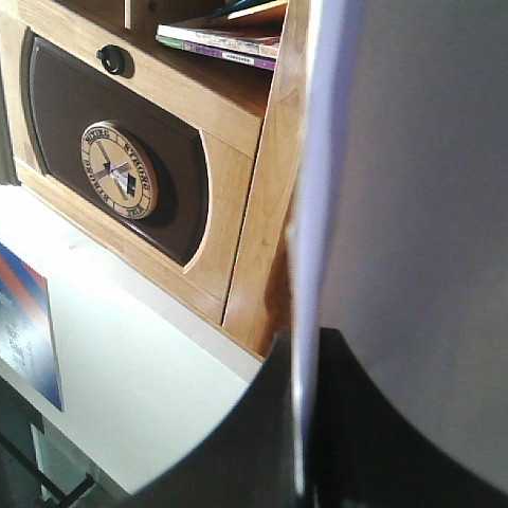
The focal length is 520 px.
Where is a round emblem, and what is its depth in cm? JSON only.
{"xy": [116, 163], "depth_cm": 88.0}
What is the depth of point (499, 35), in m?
0.153
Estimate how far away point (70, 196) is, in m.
1.022
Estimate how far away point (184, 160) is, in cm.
78.6
